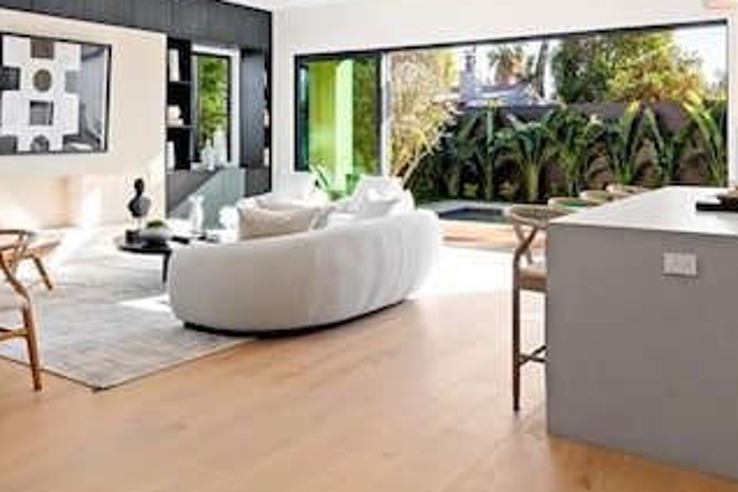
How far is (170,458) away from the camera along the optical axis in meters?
2.98

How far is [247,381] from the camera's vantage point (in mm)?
3834

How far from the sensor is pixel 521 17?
7.21 meters

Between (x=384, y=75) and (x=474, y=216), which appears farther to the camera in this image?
(x=474, y=216)

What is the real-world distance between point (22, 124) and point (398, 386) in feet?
15.5

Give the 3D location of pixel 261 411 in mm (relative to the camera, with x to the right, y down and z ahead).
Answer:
(-486, 728, 3435)

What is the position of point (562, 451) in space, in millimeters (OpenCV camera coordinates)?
(755, 784, 3011)

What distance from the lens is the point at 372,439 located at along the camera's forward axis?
3.15 metres

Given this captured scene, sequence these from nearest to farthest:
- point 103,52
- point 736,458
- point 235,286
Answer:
point 736,458 → point 235,286 → point 103,52

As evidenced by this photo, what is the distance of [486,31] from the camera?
7440 millimetres

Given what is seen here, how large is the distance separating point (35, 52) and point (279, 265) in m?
3.85

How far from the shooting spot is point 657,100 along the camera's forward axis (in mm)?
9618

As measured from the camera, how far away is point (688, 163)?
8.84 m

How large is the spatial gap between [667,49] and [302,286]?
7620mm

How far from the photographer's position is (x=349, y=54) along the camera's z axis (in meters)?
8.64

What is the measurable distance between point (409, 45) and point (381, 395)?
17.5ft

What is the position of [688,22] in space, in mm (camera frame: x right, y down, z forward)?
(2816, -1983, 6315)

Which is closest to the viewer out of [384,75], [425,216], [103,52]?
[425,216]

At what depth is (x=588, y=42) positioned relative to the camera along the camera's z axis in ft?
33.2

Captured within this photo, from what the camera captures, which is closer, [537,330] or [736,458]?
[736,458]

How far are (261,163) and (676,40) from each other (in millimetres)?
5893

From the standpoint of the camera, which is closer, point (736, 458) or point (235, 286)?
point (736, 458)

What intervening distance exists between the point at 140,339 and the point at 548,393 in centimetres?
251
